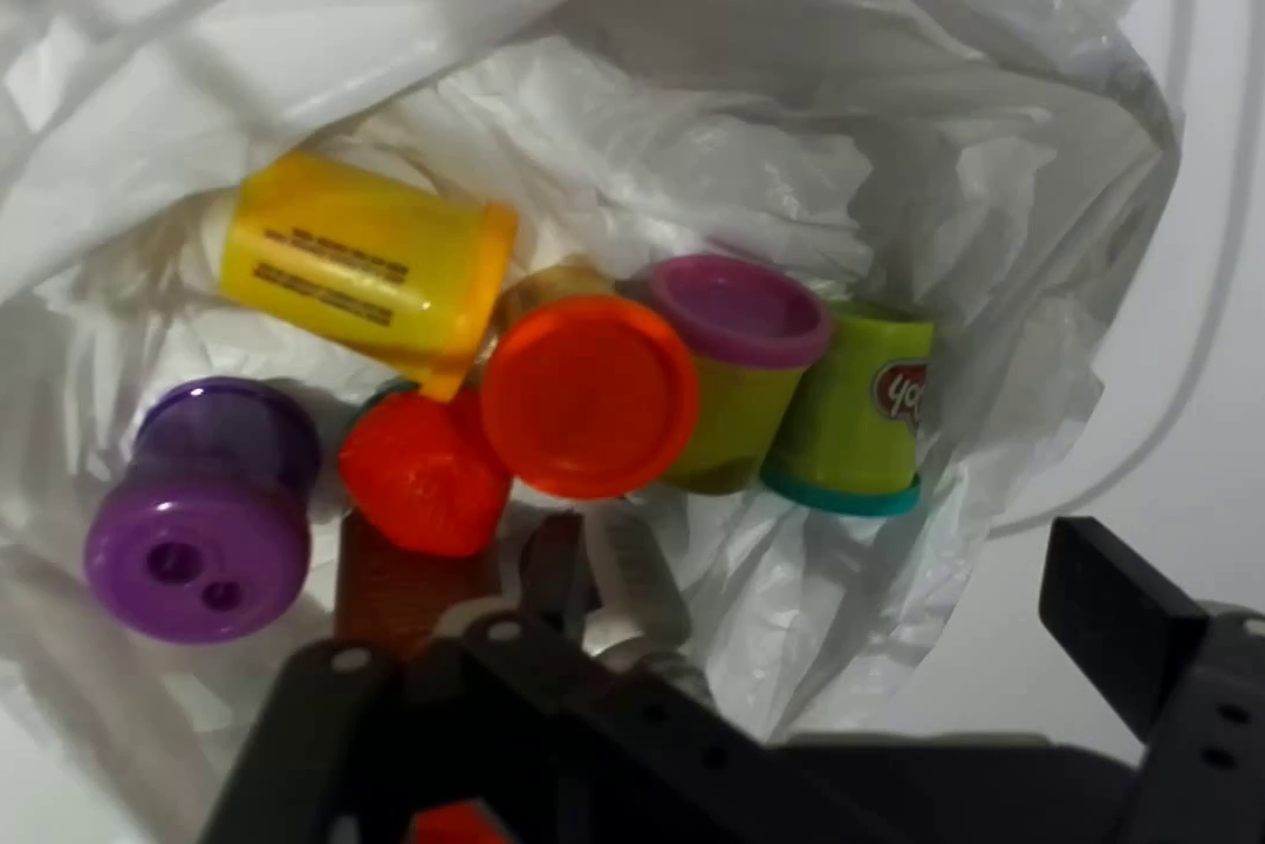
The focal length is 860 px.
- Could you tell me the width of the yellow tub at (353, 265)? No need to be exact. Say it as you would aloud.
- Thirty-eight millimetres
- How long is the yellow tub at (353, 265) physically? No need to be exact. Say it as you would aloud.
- Fifty-six millimetres
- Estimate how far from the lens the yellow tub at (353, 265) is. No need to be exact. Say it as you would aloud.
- One hundred eighty-one millimetres
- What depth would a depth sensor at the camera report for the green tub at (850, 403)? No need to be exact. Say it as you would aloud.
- Two hundred thirty-four millimetres
